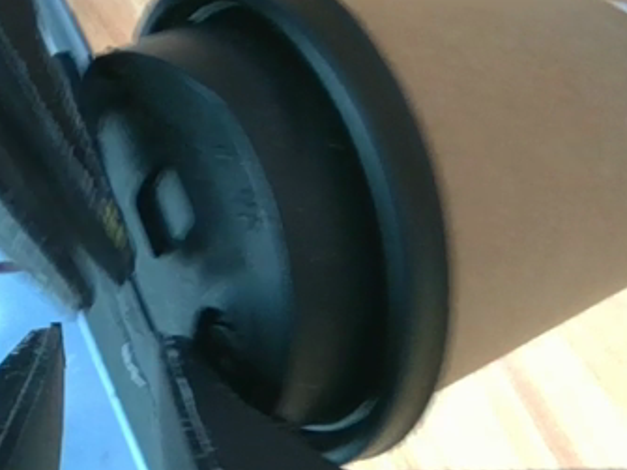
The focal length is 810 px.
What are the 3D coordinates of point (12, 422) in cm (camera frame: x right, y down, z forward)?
(-3.6, 2.3, 9.1)

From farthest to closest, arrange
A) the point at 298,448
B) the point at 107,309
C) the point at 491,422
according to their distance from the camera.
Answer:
the point at 107,309, the point at 491,422, the point at 298,448

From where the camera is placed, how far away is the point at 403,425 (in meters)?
0.12

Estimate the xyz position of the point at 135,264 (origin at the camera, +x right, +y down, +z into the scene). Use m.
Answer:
(-0.034, 0.006, 0.151)

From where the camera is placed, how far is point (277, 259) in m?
0.12

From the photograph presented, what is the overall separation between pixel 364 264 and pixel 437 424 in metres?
0.15

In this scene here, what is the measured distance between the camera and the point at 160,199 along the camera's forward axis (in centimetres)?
13.7

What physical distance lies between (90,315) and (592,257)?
0.38 meters

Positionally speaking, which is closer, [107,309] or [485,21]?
[485,21]

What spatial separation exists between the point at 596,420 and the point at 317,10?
0.450 ft

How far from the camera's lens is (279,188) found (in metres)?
0.11

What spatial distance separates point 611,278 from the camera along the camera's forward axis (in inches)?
6.32

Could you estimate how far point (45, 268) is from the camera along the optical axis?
126 mm

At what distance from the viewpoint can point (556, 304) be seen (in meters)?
0.15

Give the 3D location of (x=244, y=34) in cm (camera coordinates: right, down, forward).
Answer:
(-1.1, -3.1, 12.7)

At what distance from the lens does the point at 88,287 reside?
5.18 inches

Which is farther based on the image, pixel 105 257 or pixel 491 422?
pixel 491 422

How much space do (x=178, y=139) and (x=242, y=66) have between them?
0.62 inches

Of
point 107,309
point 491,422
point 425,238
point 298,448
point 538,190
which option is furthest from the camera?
point 107,309

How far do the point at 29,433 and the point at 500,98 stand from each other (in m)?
0.09

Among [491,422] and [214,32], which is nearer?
[214,32]

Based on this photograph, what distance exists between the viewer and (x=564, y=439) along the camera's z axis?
8.76 inches

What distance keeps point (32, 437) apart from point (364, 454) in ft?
0.17
